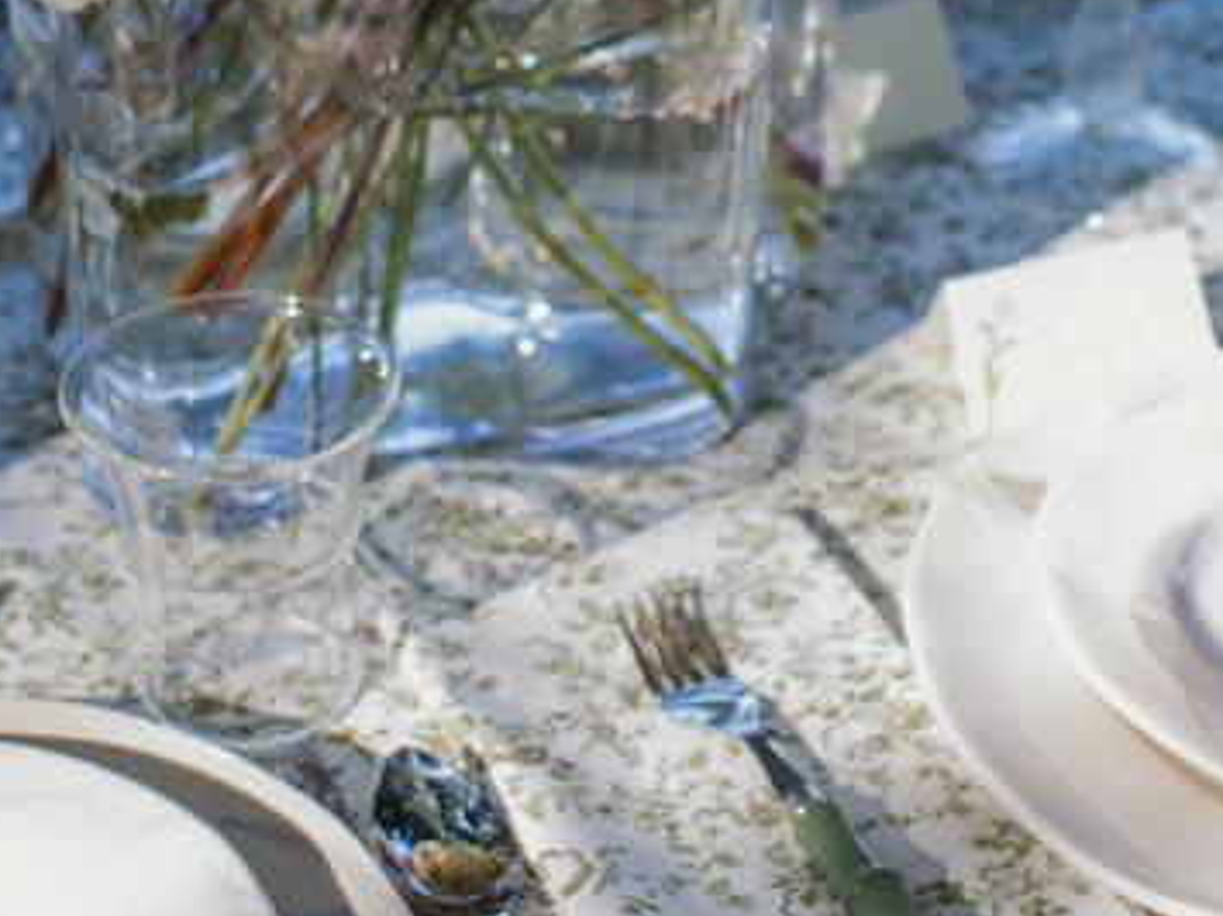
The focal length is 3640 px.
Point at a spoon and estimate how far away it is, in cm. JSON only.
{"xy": [453, 848], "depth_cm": 82.0}
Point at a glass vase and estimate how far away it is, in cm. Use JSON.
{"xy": [456, 146], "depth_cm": 93.7}
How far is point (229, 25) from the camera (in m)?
0.92
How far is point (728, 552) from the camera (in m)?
0.93
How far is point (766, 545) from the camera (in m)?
0.94
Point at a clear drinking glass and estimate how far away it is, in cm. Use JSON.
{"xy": [235, 501], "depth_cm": 89.9}
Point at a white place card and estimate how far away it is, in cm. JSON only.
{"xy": [1073, 325], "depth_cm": 96.9}
